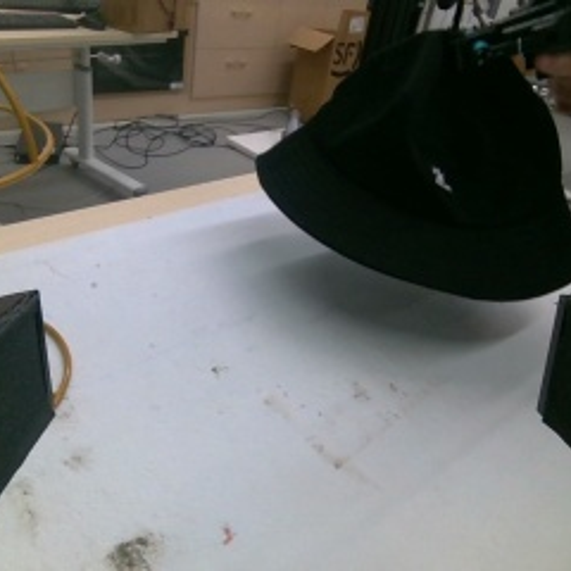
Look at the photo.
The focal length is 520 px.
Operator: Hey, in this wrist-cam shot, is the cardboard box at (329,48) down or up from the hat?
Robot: Up
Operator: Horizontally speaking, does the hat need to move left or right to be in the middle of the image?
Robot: Left
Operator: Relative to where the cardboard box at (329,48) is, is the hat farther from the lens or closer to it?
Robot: Closer
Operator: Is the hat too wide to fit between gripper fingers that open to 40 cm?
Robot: No
